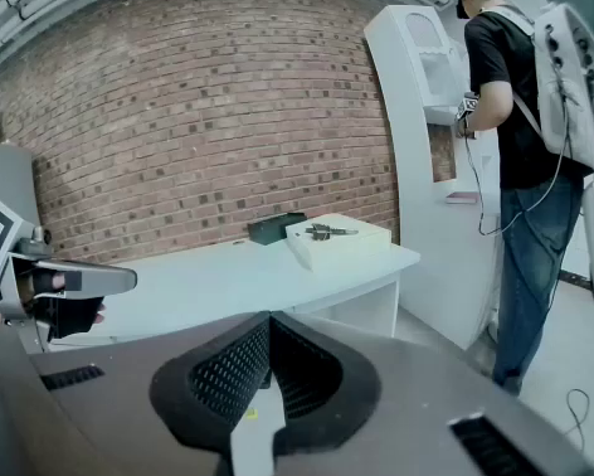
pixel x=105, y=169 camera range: 63 cm
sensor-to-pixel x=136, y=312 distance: 37 cm
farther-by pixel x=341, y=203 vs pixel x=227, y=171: 24 cm
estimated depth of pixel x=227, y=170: 85 cm
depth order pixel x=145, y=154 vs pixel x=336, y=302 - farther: pixel x=145, y=154
